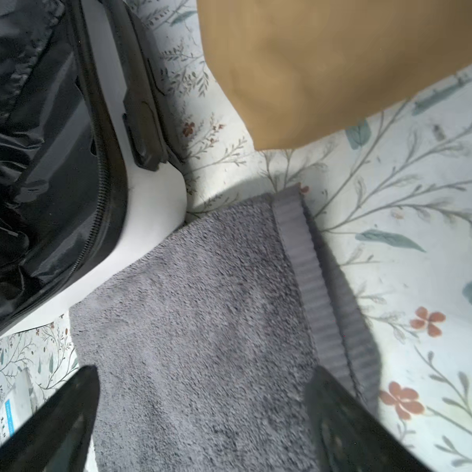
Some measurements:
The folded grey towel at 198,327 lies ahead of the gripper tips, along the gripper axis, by 4 inches.
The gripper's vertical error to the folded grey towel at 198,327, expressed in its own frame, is 3 inches down.
